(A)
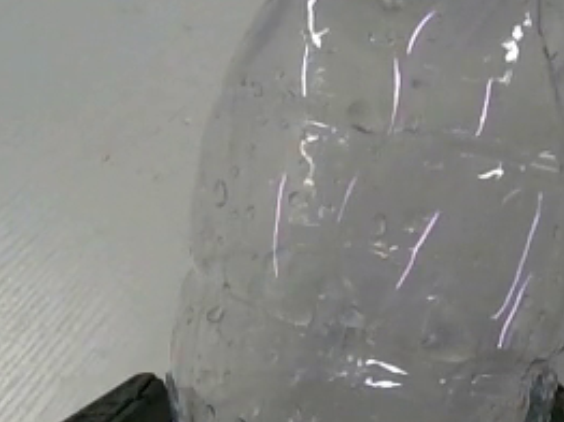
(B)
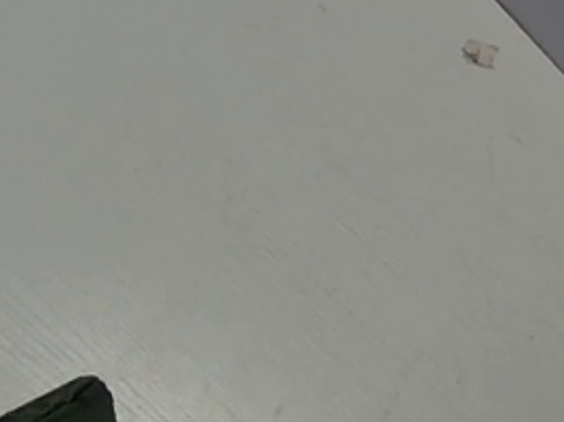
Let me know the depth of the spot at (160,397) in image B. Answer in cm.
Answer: Close to 44.1 centimetres.
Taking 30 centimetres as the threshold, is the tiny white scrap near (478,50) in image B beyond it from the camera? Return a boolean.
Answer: True
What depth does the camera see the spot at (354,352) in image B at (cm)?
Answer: Looks like 48.9 centimetres.
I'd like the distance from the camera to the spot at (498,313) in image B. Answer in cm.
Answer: Somewhere near 53.6 centimetres.
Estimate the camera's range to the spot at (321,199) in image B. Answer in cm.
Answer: Looks like 51.9 centimetres.
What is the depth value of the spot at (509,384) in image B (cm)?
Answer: It's 51.9 centimetres away.
